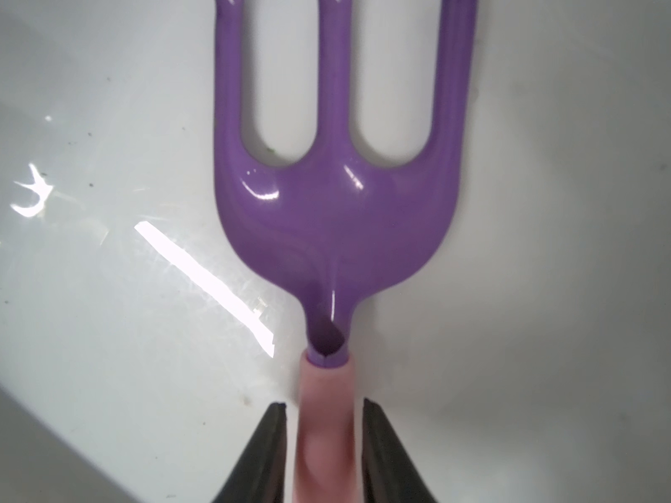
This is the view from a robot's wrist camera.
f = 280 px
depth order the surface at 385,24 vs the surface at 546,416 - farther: surface at 546,416
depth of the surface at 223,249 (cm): 9.2
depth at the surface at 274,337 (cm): 9.9
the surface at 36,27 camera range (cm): 7.9
